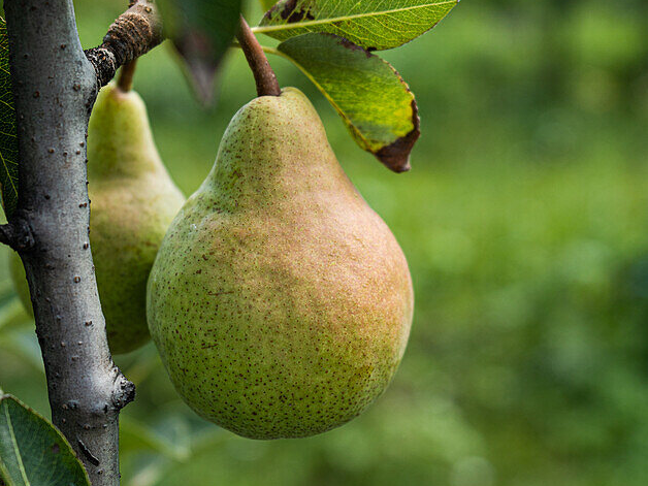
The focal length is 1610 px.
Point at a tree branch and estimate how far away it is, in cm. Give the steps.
Pixel: (127, 39)
Endpoints: (96, 75), (155, 7)
Size in pixels = √((155 − 96)² + (75 − 7)²) = 90 px
Actual size ≈ 2.5 cm
Depth = focal length × actual size / size in pixels = 1610 × 2.5 / 90 = 44.7 cm
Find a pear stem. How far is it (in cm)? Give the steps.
Pixel: (257, 61)
Endpoints: (240, 18), (272, 94)
Size in pixels = √((272 − 240)² + (94 − 18)²) = 82 px
Actual size ≈ 2.5 cm
Depth = focal length × actual size / size in pixels = 1610 × 2.5 / 82 = 49.1 cm
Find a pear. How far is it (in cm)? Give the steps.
Pixel: (280, 282)
Endpoints: (273, 97), (284, 434)
Size in pixels = √((284 − 273)² + (434 − 97)²) = 337 px
Actual size ≈ 9.8 cm
Depth = focal length × actual size / size in pixels = 1610 × 9.8 / 337 = 46.8 cm
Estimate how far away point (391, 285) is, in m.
0.478
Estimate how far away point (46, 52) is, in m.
0.409
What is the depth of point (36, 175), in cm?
41.5
